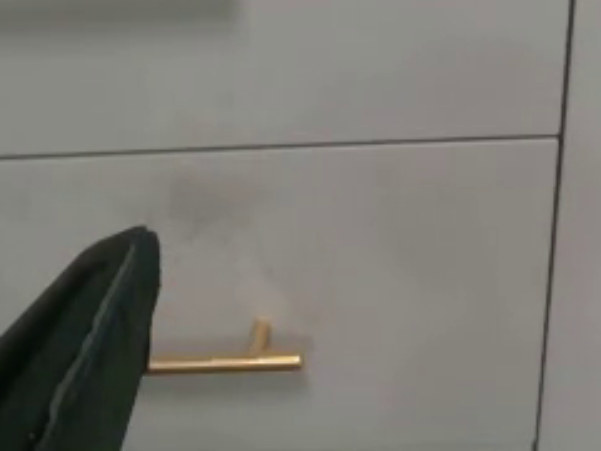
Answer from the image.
**Quick check: how far is the drawers at (342, 225) from the point at (205, 367)? Round it. Say it as you would aloud.**
twelve centimetres

**Please give distance of the point at (238, 367) from the point at (564, 118). Round it. Say it as you would aloud.**
twenty-three centimetres

**At what distance from the camera does the drawers at (342, 225) appear? Round it. Say it as you would aloud.**
forty-three centimetres

**Tell me the distance from the viewpoint to the point at (450, 247). Round it. Say it as you would aloud.**
forty-three centimetres

